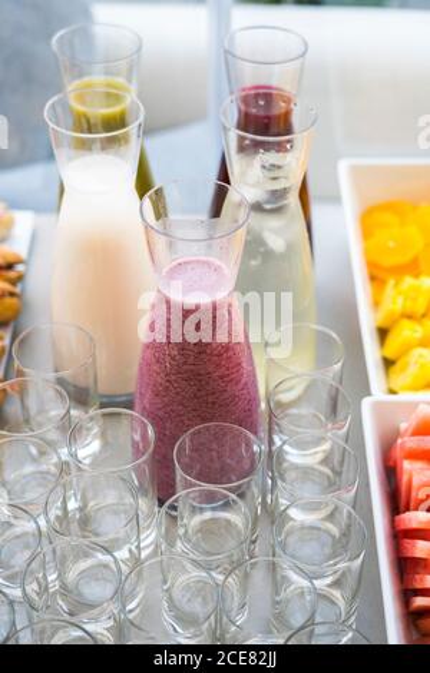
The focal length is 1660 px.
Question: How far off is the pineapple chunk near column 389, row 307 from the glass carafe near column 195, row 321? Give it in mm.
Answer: around 286 mm

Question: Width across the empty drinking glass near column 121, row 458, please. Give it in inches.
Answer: around 2.3 in

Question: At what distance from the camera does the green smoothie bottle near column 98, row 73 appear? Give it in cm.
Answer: around 140.8 cm

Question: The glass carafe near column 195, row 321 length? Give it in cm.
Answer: around 23.5 cm

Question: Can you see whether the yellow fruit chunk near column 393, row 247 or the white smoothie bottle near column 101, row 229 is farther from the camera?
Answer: the yellow fruit chunk

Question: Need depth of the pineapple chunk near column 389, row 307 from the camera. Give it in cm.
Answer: around 143.6 cm

